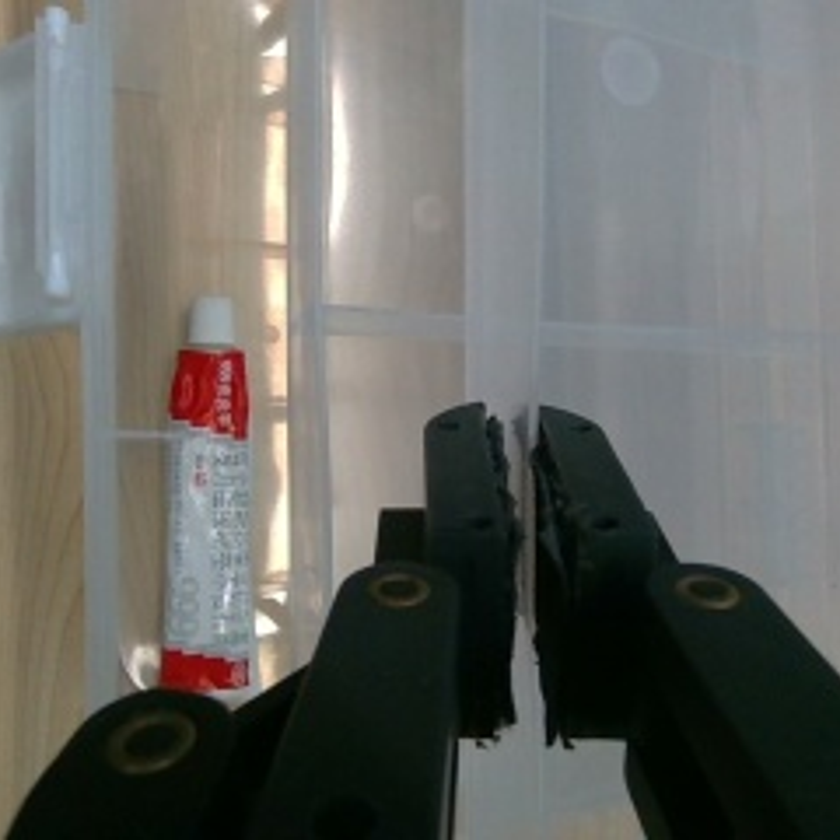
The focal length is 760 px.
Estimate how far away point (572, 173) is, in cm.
19.5
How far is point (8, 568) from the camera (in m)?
0.234
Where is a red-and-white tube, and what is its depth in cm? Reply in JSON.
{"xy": [208, 603], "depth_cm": 24.2}
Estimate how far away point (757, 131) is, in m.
0.213
